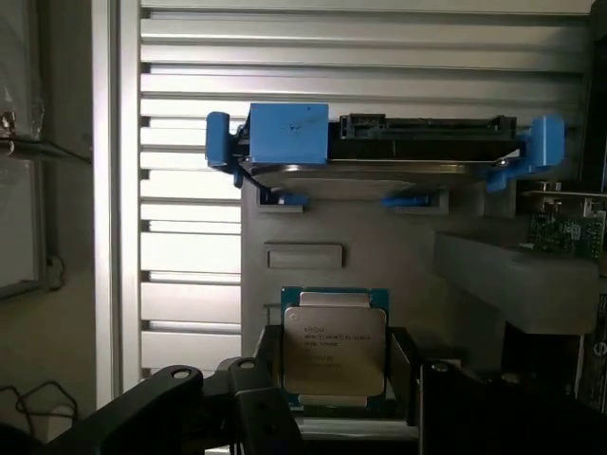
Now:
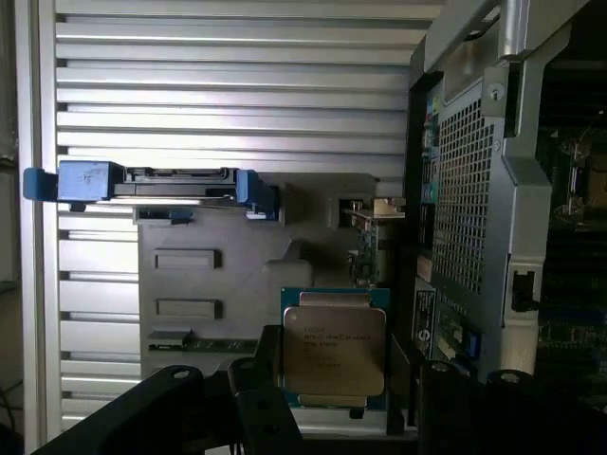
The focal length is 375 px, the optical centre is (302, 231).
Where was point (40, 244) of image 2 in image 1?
[117, 236]
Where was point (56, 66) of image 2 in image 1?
[140, 17]
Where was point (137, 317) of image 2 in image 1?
[236, 326]
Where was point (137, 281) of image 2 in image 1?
[237, 282]
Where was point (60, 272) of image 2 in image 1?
[141, 271]
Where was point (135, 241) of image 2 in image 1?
[236, 234]
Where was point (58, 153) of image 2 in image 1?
[141, 125]
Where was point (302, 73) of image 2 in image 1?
[449, 26]
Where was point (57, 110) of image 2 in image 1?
[140, 72]
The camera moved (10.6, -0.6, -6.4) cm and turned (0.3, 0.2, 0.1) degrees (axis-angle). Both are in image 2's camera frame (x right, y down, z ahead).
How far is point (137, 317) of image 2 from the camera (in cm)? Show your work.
Same point in image 1: (236, 326)
Lens distortion: small
Without the rotation = (236, 326) rotated by (-0.3, -0.2, -0.1) degrees = (235, 328)
Parallax in x = 235 - 137 = 98 px
Pixels from centre = 235 - 302 = -67 px
Depth = (focal length × move right - pixels from centre × move ahead) / parallax = (375 × 10.6 - (-67) × (-6.4)) / 98 = (3975 - 428.8) / 98 = 3546.2 / 98 = 36.2 cm
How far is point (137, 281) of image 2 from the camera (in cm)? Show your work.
Same point in image 1: (237, 282)
Lens distortion: small
Without the rotation = (237, 282) rotated by (-0.3, -0.2, -0.1) degrees = (236, 284)
Parallax in x = 236 - 137 = 99 px
Pixels from centre = 236 - 302 = -66 px
Depth = (focal length × move right - pixels from centre × move ahead) / parallax = (375 × 10.6 - (-66) × (-6.4)) / 99 = (3975 - 422.4) / 99 = 3552.6 / 99 = 35.9 cm
